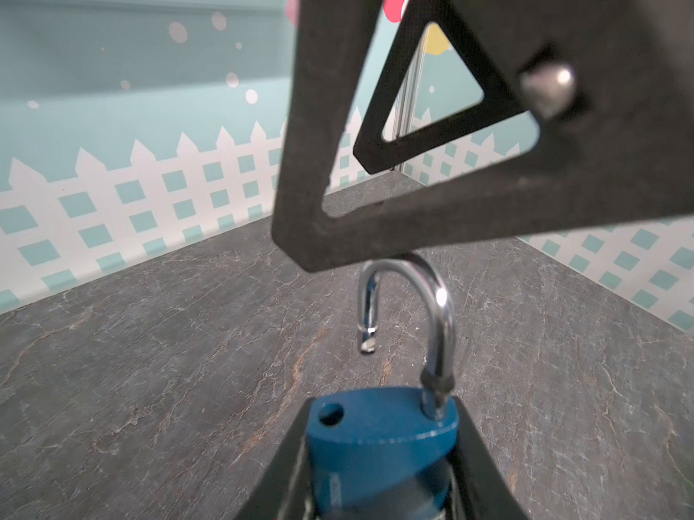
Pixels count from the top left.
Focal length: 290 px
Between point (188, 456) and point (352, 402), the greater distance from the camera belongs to point (188, 456).
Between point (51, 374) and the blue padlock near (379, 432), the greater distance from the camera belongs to point (51, 374).
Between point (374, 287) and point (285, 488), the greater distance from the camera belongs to point (374, 287).
